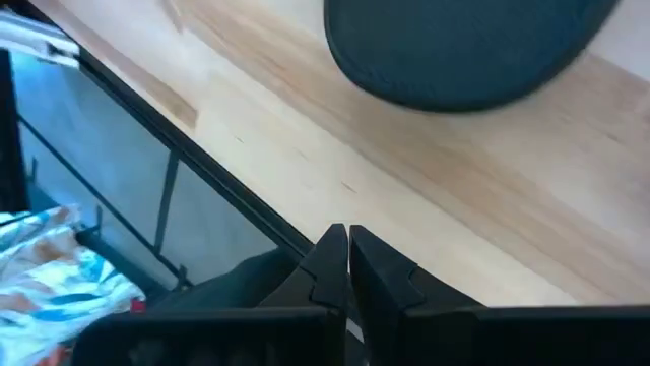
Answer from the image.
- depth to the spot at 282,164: 7 inches
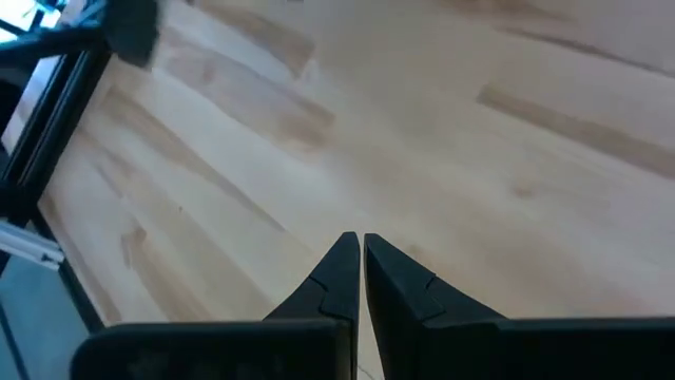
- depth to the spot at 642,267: 6 inches
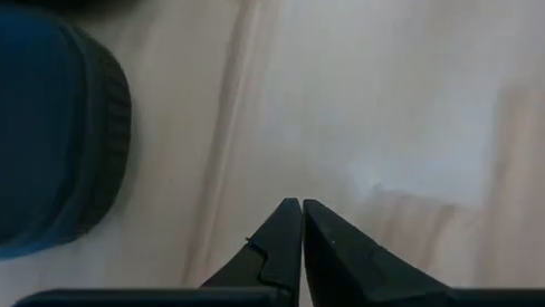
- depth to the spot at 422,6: 6 inches
